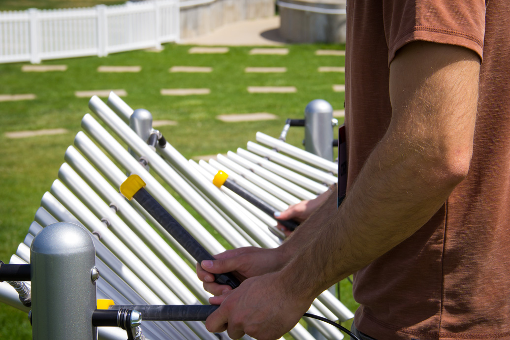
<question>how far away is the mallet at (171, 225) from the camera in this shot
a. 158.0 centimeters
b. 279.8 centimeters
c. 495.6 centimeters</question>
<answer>a</answer>
